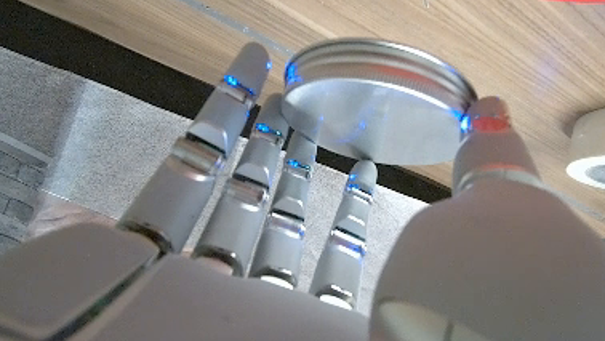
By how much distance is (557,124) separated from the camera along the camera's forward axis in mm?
387

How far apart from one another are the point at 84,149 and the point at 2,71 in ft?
0.418

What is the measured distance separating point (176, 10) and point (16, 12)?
0.960 feet

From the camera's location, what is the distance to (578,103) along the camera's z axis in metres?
0.339

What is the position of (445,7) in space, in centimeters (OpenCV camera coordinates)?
(11.6, -12.1, 28.2)

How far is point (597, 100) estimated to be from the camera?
1.060 feet

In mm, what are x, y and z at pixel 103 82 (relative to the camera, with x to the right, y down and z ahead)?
(-306, -124, 597)

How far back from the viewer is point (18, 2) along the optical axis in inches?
22.25

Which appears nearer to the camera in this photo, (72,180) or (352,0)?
(352,0)

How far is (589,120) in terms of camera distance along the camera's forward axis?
0.340 meters

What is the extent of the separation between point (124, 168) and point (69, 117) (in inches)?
3.68

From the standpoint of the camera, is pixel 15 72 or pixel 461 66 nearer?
pixel 461 66

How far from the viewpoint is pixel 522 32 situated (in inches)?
10.87

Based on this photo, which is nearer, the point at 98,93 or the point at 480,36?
the point at 480,36

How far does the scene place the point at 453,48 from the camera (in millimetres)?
325

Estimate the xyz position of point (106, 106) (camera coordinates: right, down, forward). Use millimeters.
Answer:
(-286, -86, 565)

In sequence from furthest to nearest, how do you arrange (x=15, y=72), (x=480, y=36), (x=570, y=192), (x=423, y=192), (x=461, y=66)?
(x=423, y=192) > (x=570, y=192) > (x=15, y=72) > (x=461, y=66) > (x=480, y=36)

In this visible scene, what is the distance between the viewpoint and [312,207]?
2.220 ft

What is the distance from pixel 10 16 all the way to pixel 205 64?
270 millimetres

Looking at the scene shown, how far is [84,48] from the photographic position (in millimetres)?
591

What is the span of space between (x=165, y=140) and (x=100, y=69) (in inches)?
5.42

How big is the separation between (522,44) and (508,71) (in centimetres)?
4.4

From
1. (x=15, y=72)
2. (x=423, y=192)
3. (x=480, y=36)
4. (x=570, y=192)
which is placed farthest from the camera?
(x=423, y=192)
